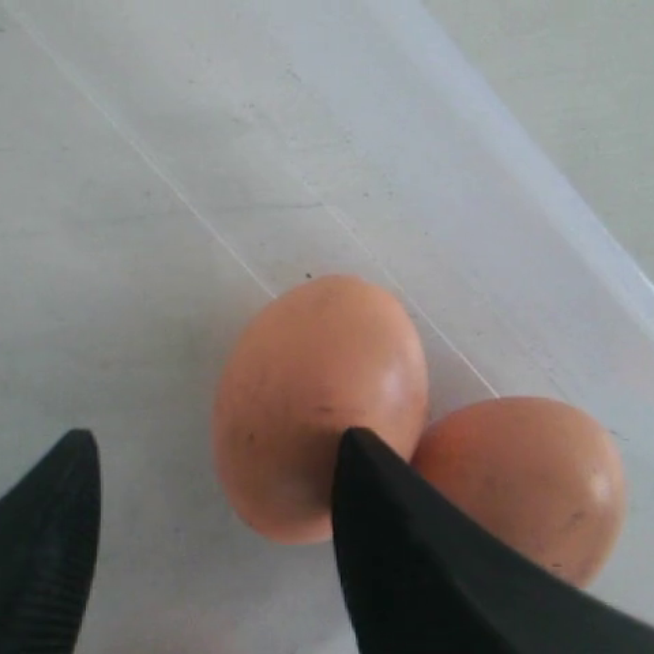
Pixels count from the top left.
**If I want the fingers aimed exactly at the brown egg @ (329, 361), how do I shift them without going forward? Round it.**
right: 2 centimetres, up: 2 centimetres

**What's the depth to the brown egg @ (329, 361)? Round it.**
13 centimetres

